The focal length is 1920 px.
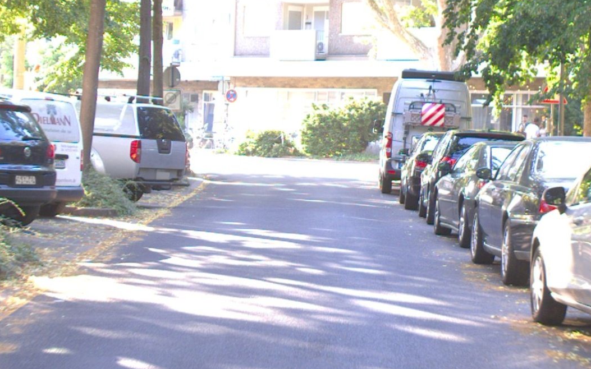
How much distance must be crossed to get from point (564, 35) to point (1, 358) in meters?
24.7

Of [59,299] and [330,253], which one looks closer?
[59,299]

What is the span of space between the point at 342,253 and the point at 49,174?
15.9ft

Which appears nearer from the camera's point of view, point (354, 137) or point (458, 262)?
point (458, 262)

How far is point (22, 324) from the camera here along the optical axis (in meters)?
13.6

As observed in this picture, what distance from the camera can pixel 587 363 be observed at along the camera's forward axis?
1217 centimetres

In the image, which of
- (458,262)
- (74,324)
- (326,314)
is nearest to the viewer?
(74,324)

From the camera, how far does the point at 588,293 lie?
1417cm

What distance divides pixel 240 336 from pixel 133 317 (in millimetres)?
1503

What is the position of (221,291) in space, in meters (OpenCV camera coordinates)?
(-0.63, 0.91, 16.42)

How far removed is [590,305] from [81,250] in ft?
26.6

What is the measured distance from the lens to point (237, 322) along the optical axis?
13.9 meters

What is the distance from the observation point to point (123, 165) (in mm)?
32562

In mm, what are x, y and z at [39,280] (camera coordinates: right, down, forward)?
(-2259, 846, 16980)

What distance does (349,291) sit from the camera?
16627mm

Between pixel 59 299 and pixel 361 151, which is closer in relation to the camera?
pixel 59 299

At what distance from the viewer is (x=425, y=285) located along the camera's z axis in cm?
1738

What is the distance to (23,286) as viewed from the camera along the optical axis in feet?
53.9

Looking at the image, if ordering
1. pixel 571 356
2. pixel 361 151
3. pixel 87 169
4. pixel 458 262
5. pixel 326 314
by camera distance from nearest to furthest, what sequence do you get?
pixel 571 356 < pixel 326 314 < pixel 458 262 < pixel 87 169 < pixel 361 151

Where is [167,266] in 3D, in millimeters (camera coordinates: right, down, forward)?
(-1266, 809, 19034)

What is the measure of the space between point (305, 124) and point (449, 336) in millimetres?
66053

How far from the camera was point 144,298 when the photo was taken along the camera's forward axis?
51.4ft

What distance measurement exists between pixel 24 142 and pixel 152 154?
28.2ft
